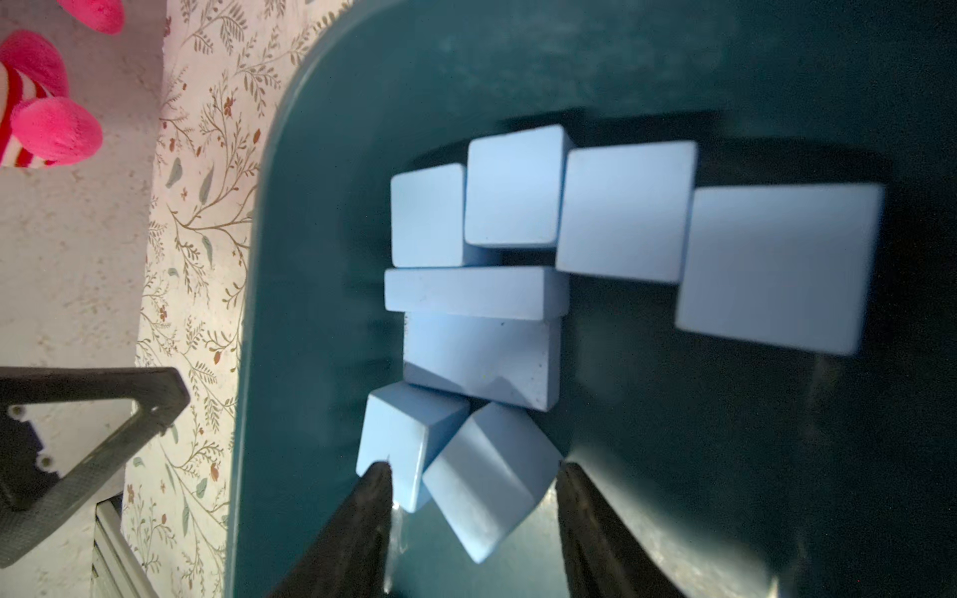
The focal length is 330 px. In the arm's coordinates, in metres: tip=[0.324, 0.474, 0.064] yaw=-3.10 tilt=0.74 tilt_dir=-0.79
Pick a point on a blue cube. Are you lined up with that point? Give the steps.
Blue cube: at (490, 476)
Going straight down, the gripper lands at: (483, 478)
Error right in the picture: about 0.001 m
Error up in the picture: about 0.000 m
Picture right, in the arm's axes = (cos(yaw), sin(yaw)) = (cos(-3.10), sin(-3.10)) = (-0.999, -0.042)
Picture up, in the arm's axes = (-sin(yaw), cos(yaw)) = (0.042, -0.999)
Move = error right * picture right + error up * picture up = 0.001 * (-0.999, -0.042) + 0.000 * (0.042, -0.999) = (-0.001, 0.000) m
New position = tip + move = (0.324, 0.474) + (-0.001, 0.000) = (0.323, 0.474) m
Distance to move = sqrt((-0.001)^2 + 0.000^2) = 0.001 m
Lined up (within 0.02 m)? 0.001 < 0.02, so yes
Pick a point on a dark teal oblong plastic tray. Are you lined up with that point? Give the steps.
Dark teal oblong plastic tray: at (769, 462)
Going straight down, the gripper lands at: (483, 478)
Error right in the picture: about 0.069 m
Error up in the picture: about 0.008 m
Picture right, in the arm's axes = (cos(yaw), sin(yaw)) = (cos(-3.10), sin(-3.10)) = (-0.999, -0.042)
Picture up, in the arm's axes = (-sin(yaw), cos(yaw)) = (0.042, -0.999)
Move = error right * picture right + error up * picture up = 0.069 * (-0.999, -0.042) + 0.008 * (0.042, -0.999) = (-0.069, -0.011) m
New position = tip + move = (0.324, 0.474) + (-0.069, -0.011) = (0.255, 0.463) m
Distance to move = sqrt((-0.069)^2 + (-0.011)^2) = 0.070 m
Lined up (within 0.02 m)? 0.070 >= 0.02, so no
